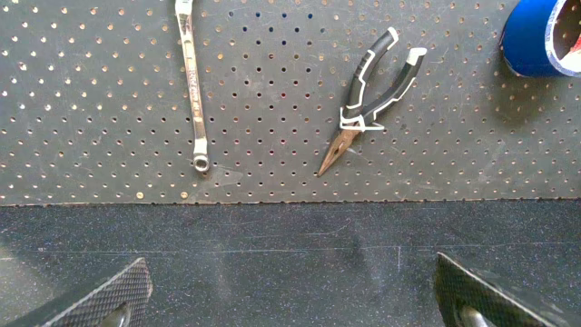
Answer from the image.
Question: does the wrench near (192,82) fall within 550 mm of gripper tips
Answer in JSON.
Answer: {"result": true}

